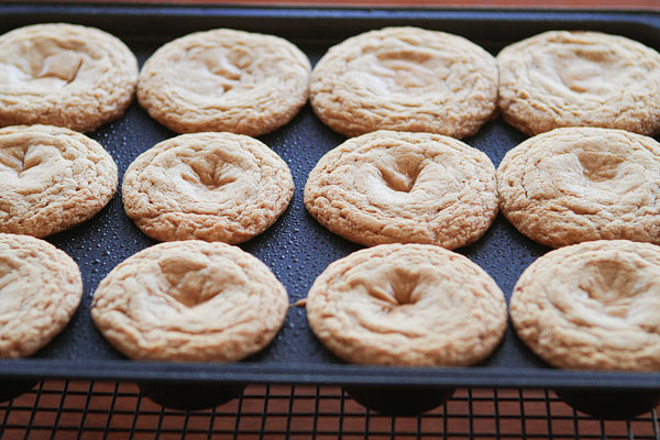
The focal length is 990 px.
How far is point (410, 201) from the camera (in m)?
0.407
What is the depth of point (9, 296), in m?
0.376
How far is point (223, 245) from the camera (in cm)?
39.4
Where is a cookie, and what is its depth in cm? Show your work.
Location: (407, 308)
Opposite edges: (308, 301), (506, 315)
Span in the image = √((506 − 308)² + (315 − 301)²) = 198 px
Real span ≈ 7.4 cm
Depth = focal length × real span / span in the image = 990 × 7.4 / 198 = 37.0 cm
